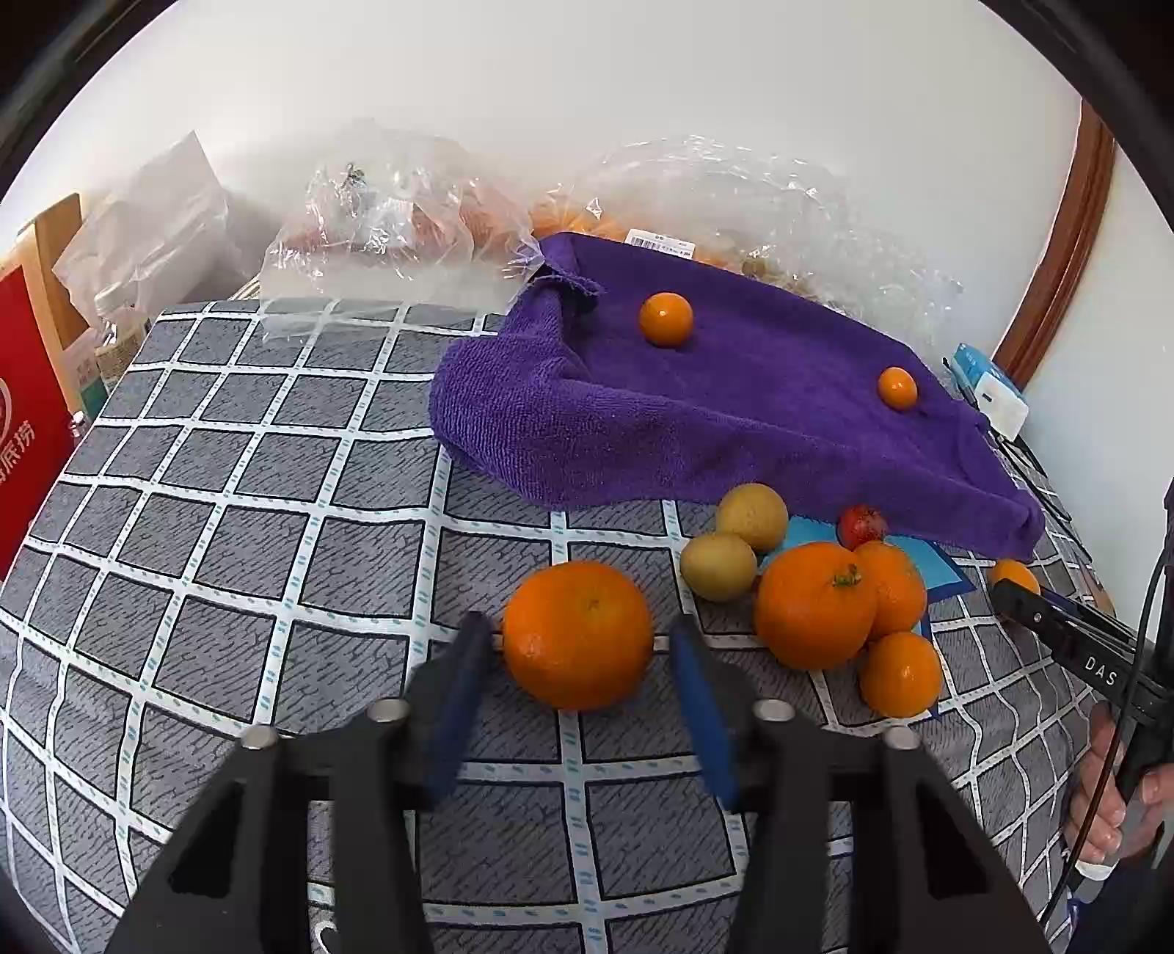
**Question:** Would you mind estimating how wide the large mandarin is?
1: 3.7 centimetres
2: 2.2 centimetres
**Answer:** 1: 3.7 centimetres

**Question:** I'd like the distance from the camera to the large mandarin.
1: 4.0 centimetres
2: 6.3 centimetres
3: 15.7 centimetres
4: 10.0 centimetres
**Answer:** 4: 10.0 centimetres

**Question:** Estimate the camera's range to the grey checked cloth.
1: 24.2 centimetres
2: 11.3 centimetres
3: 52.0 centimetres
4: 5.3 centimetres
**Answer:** 2: 11.3 centimetres

